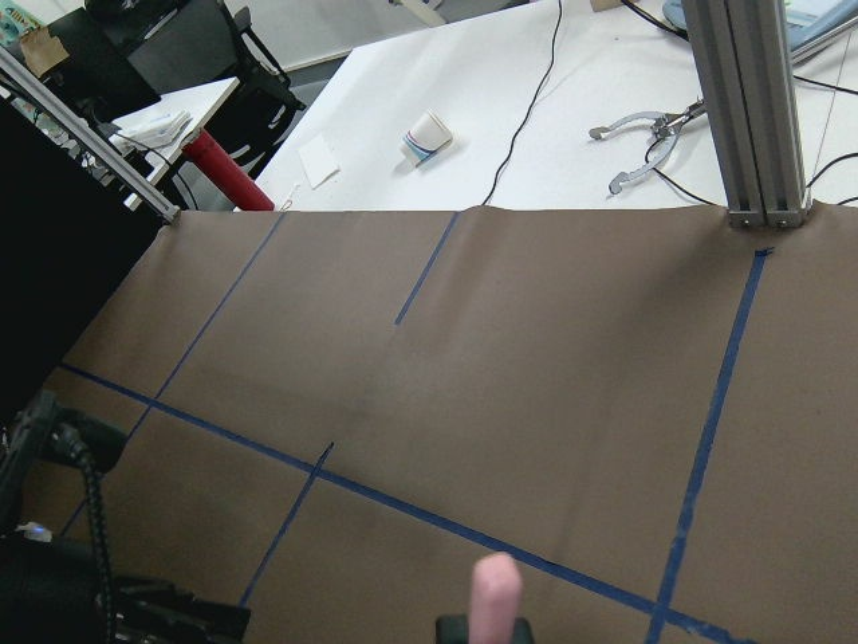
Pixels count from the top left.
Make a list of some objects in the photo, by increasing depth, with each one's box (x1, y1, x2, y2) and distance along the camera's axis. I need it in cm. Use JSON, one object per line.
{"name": "metal clamp", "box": [589, 99, 705, 195], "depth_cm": 89.3}
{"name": "red cylinder", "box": [182, 129, 275, 211], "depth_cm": 123.1}
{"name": "white paper card", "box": [299, 134, 339, 189], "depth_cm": 139.5}

